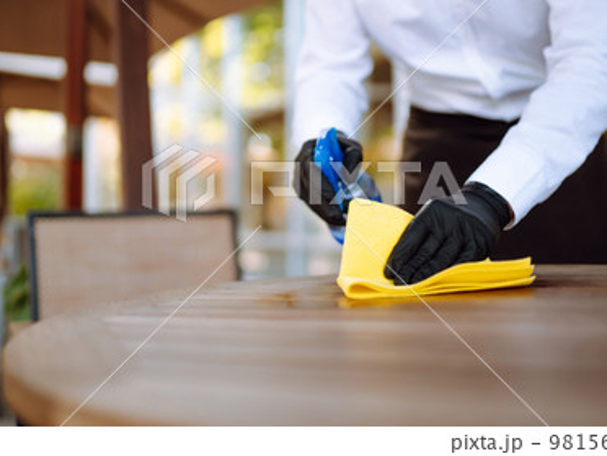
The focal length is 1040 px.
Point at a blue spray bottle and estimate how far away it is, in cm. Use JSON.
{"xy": [332, 174], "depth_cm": 142.6}
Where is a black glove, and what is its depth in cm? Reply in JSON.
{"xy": [449, 234], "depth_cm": 123.8}
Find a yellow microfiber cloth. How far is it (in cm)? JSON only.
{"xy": [382, 241], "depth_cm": 123.0}
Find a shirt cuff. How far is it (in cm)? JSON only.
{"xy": [514, 177], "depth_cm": 136.4}
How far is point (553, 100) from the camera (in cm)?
145.5
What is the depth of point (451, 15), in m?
1.721
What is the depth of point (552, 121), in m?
1.443
